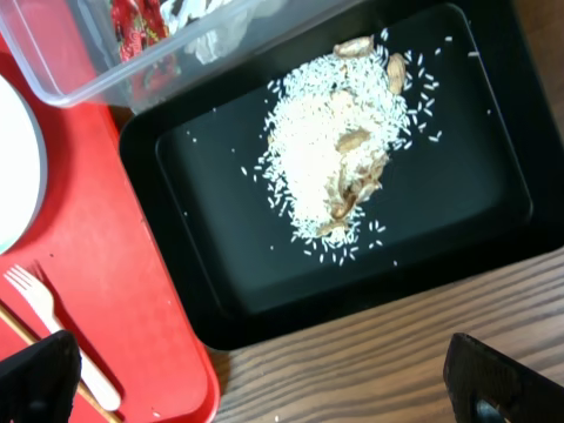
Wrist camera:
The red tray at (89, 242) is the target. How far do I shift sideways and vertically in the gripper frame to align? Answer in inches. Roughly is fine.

Move 6 in left and 4 in down.

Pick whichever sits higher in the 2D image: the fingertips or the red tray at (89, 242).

In the 2D image, the red tray at (89, 242) appears higher than the fingertips.

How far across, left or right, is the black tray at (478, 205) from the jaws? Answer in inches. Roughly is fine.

About 6 in right.

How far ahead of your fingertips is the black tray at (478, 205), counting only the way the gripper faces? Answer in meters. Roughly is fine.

0.18 m more.

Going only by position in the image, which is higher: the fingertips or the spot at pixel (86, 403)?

The fingertips are higher in the image.

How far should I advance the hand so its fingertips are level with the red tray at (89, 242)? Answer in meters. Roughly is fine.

Looks like 0.22 m.

